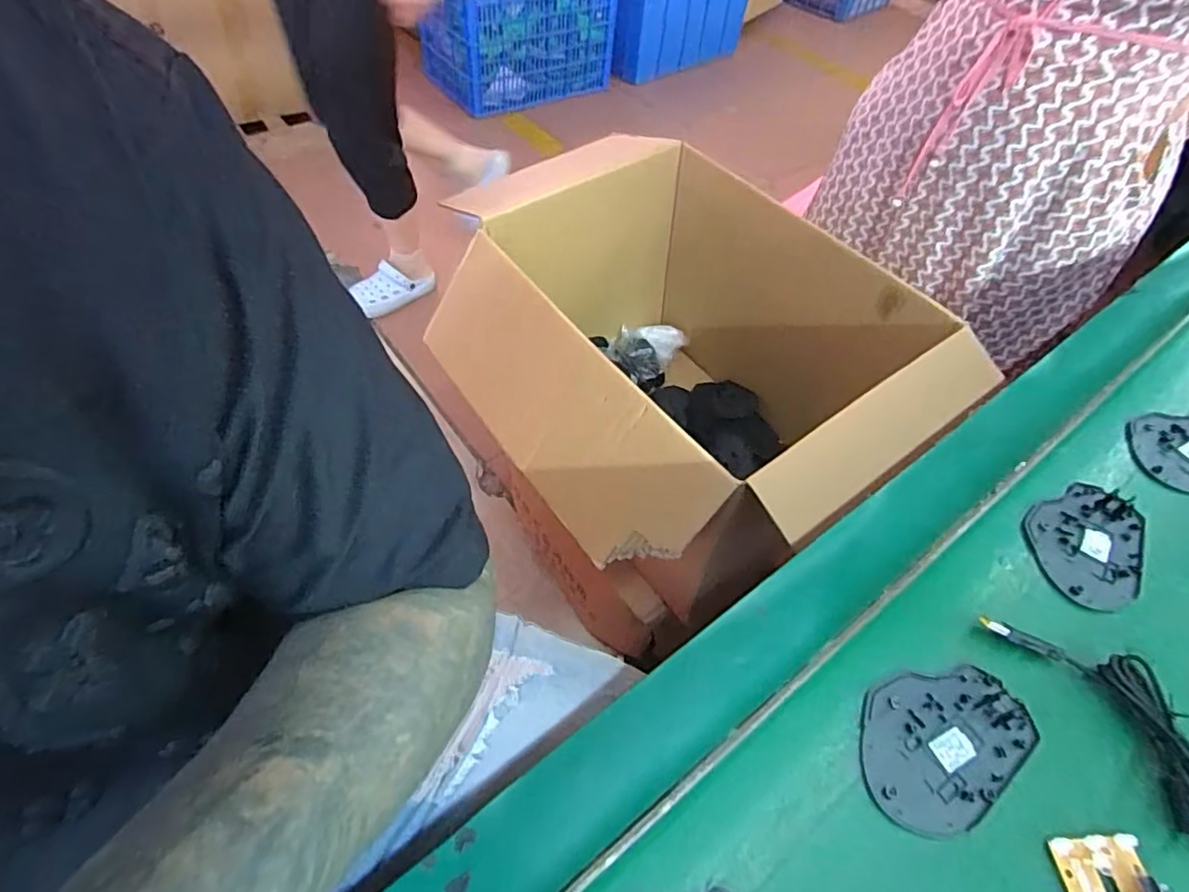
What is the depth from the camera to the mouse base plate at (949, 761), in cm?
33.9
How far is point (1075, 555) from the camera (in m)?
0.43
